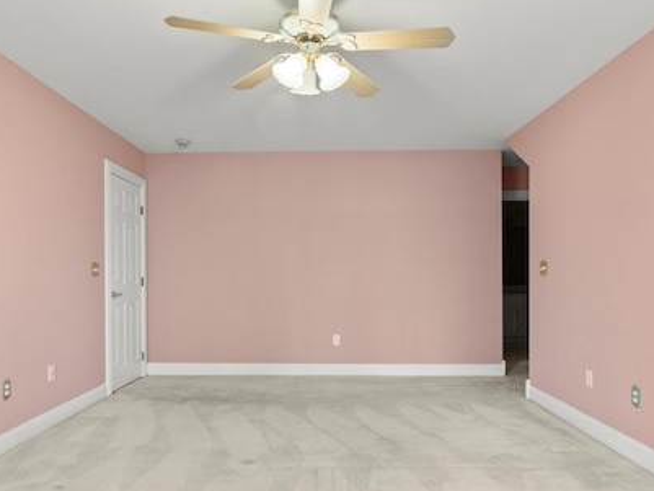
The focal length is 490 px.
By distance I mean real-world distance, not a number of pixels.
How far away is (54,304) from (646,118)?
4169 millimetres

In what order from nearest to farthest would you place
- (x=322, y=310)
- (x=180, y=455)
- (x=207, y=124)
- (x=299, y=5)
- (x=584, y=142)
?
(x=299, y=5) < (x=180, y=455) < (x=584, y=142) < (x=207, y=124) < (x=322, y=310)

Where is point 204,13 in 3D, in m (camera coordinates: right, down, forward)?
(-0.66, -1.24, 2.75)

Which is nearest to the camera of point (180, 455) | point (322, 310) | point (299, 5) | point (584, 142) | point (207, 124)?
point (299, 5)

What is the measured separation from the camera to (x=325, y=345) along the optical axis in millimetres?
5480

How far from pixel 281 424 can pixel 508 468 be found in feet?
5.27

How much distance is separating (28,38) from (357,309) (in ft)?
12.5

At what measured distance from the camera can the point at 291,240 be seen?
5588 mm

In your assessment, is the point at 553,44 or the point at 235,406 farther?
the point at 235,406

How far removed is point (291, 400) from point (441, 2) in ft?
10.6

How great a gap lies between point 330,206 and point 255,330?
164 cm

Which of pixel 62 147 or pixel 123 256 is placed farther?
pixel 123 256

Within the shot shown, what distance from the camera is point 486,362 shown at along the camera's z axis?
5.36 metres

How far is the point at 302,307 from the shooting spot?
5528 mm

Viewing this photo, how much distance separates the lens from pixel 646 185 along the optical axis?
9.38ft

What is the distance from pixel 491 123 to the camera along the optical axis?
4.57 metres

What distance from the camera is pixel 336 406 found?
405 cm

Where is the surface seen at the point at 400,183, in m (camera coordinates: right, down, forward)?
(0.83, -0.68, 5.59)

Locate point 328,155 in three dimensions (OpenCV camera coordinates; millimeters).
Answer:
(21, -997, 5637)

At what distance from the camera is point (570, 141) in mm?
3789

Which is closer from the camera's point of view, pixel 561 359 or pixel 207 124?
pixel 561 359

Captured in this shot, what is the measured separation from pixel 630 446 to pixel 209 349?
412 cm

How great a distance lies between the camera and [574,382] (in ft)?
11.8
